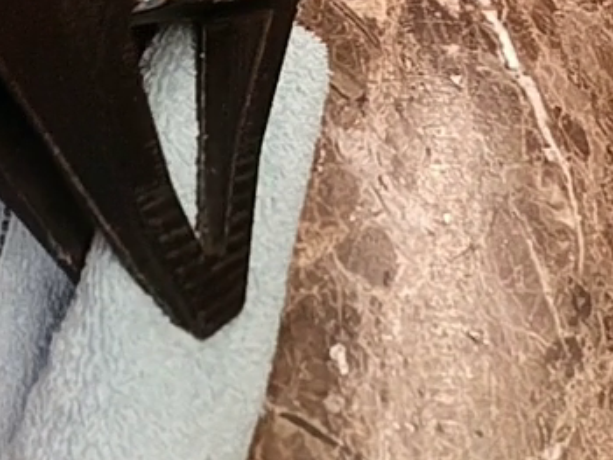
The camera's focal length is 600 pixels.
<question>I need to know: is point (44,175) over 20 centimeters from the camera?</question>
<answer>No</answer>
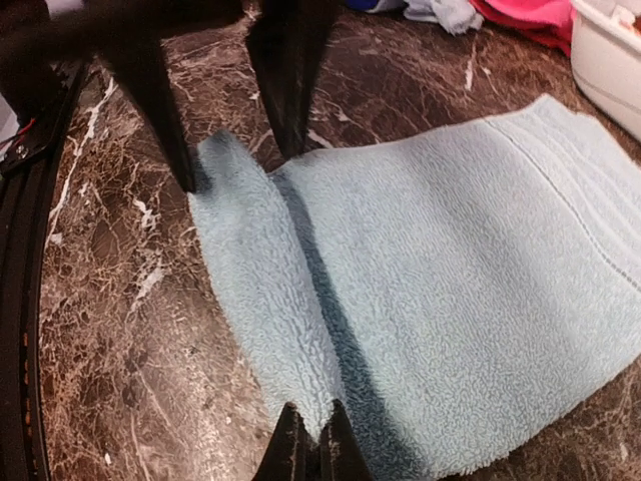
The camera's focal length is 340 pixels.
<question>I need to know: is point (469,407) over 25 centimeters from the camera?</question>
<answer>No</answer>
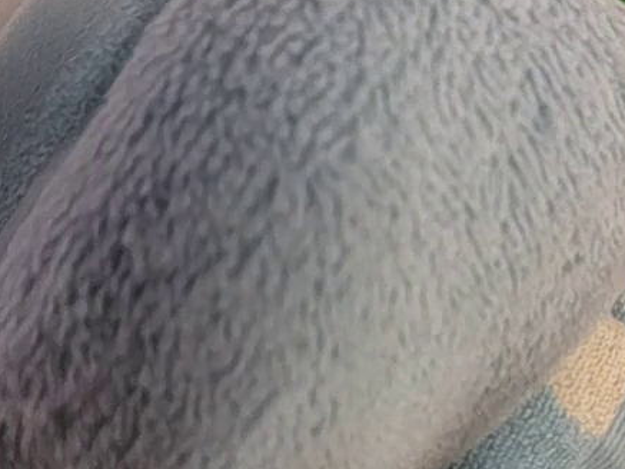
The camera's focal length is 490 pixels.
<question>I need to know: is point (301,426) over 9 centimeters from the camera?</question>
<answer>No</answer>
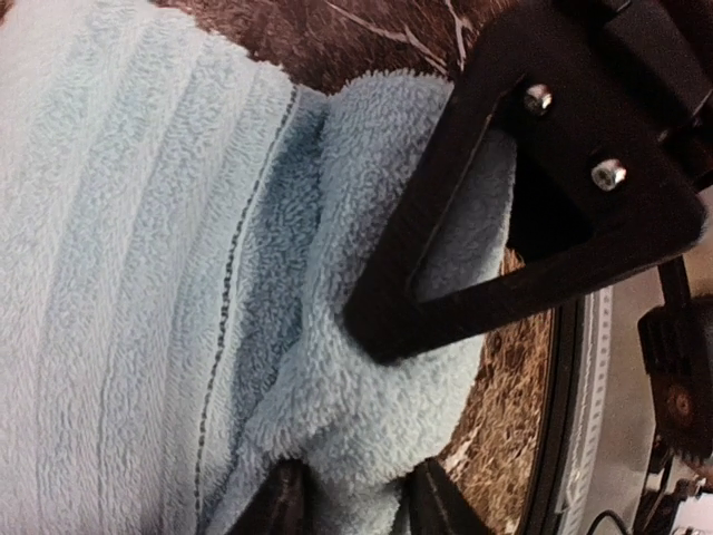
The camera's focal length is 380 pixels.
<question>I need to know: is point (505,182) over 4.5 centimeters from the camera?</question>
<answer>Yes</answer>
